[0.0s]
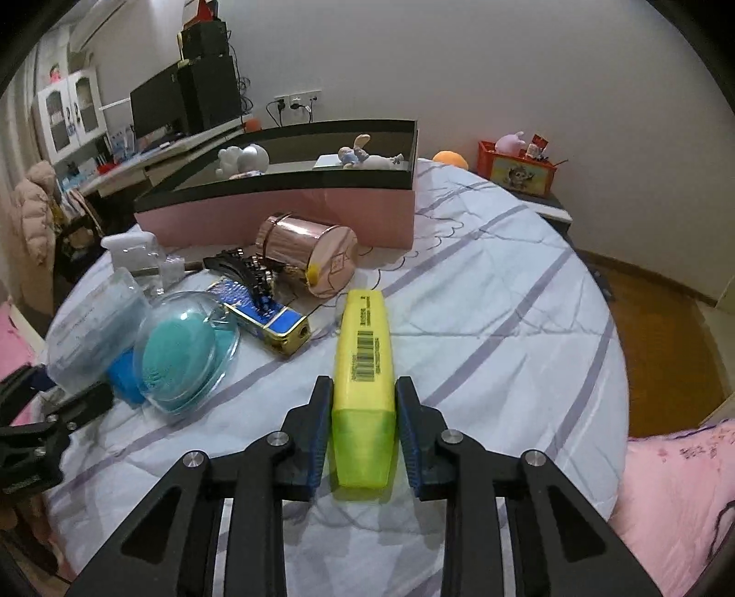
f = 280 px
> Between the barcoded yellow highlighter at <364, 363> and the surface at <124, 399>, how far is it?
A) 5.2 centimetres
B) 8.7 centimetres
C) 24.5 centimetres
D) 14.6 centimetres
D) 14.6 centimetres
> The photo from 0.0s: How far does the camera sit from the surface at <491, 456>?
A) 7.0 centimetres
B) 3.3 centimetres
A) 7.0 centimetres
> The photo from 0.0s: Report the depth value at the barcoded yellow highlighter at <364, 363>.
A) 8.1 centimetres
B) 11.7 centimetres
B) 11.7 centimetres
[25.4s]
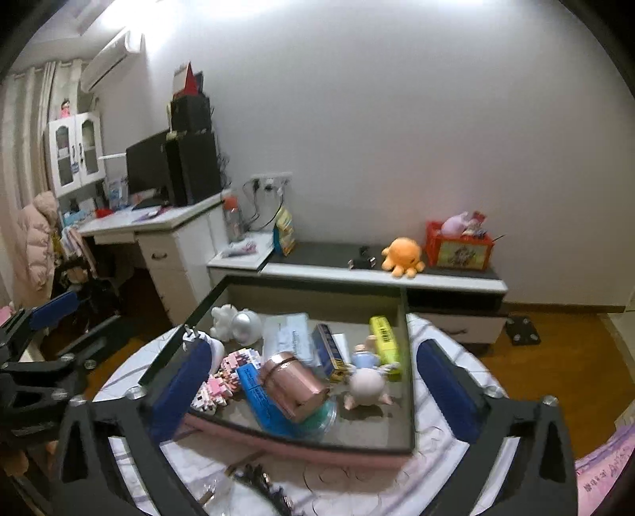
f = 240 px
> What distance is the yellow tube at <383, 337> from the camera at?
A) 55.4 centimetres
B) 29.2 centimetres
B) 29.2 centimetres
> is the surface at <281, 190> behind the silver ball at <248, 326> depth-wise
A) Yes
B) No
A) Yes
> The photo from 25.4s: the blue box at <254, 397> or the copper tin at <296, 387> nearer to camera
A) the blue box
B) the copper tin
B) the copper tin
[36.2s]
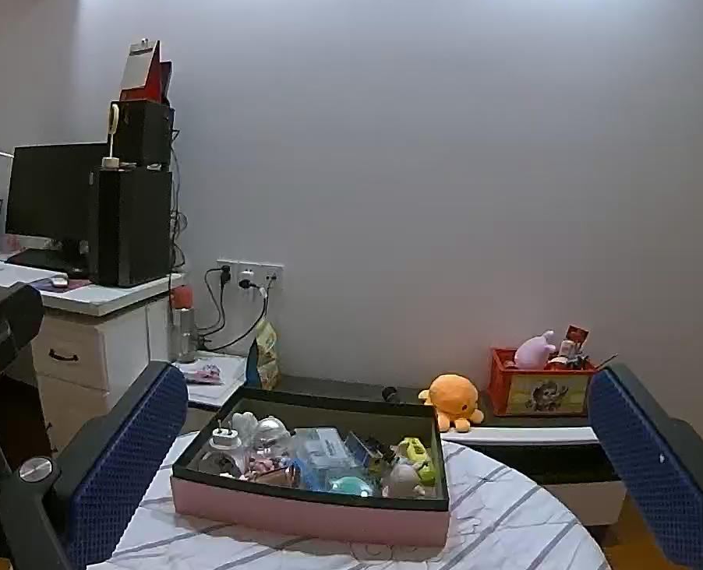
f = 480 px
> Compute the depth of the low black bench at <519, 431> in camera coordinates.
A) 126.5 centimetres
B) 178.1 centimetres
A) 126.5 centimetres
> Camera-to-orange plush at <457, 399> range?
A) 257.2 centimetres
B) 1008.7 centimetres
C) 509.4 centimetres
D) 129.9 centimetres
D) 129.9 centimetres
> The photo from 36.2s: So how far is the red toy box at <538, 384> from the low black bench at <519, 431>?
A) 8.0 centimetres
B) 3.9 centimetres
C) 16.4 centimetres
C) 16.4 centimetres
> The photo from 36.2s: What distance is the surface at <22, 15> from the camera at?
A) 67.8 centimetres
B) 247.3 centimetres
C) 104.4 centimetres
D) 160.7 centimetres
D) 160.7 centimetres
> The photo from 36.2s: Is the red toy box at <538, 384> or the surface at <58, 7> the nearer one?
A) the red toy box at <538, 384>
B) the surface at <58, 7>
A) the red toy box at <538, 384>
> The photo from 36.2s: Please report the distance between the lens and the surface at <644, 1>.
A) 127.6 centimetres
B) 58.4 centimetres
A) 127.6 centimetres
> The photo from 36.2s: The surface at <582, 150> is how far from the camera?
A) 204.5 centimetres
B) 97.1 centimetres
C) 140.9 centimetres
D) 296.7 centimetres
C) 140.9 centimetres
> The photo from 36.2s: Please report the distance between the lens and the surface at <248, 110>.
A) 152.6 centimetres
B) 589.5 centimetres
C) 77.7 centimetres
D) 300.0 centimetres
A) 152.6 centimetres
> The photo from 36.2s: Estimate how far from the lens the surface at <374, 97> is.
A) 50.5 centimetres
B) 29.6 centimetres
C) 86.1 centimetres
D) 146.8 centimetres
D) 146.8 centimetres
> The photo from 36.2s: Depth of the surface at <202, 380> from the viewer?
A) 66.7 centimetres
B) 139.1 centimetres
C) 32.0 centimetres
B) 139.1 centimetres
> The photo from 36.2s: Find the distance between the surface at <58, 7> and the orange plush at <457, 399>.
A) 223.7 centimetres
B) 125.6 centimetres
A) 223.7 centimetres
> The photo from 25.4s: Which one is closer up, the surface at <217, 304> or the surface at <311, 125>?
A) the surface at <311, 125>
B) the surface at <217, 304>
B) the surface at <217, 304>
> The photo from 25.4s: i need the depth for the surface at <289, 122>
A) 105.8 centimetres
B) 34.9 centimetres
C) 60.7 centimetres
A) 105.8 centimetres
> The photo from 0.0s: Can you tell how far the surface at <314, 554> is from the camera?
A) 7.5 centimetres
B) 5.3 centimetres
A) 7.5 centimetres
